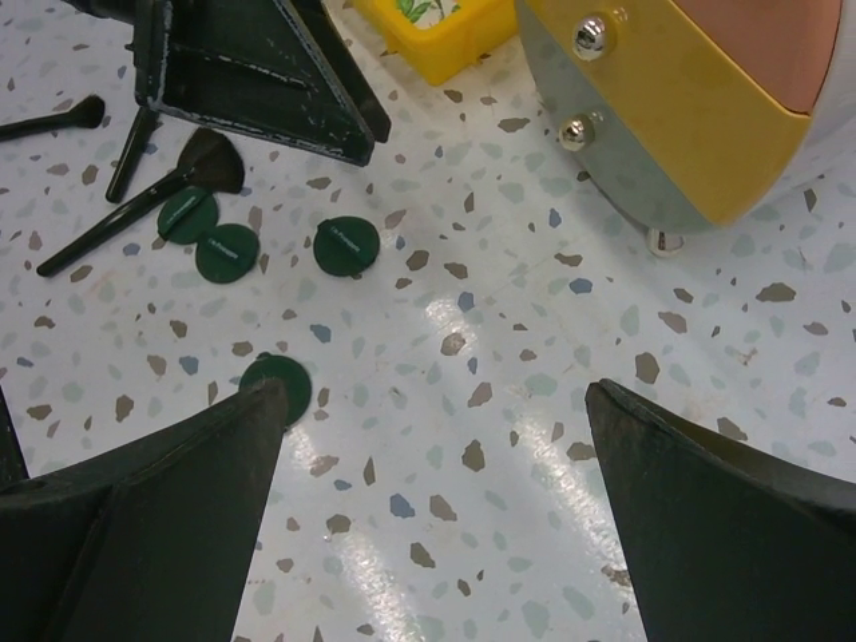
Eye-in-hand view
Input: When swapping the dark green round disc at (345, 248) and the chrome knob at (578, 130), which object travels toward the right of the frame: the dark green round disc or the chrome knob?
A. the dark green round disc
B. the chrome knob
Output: A
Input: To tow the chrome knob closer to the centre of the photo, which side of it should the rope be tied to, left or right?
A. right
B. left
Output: B
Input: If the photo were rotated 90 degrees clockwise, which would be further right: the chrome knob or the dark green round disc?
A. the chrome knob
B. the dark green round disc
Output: A
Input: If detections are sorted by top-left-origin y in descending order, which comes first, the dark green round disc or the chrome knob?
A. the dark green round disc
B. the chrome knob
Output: A
